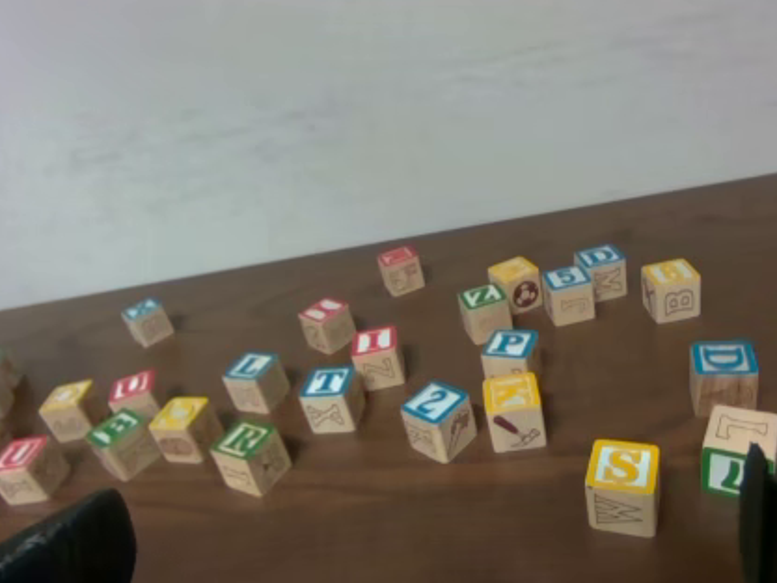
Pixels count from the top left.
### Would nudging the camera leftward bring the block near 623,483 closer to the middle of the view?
no

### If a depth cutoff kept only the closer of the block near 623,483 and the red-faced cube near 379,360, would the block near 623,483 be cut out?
no

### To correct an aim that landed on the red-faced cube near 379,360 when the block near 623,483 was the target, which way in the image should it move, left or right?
right

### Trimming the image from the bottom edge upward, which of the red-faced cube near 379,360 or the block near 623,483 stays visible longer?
the red-faced cube

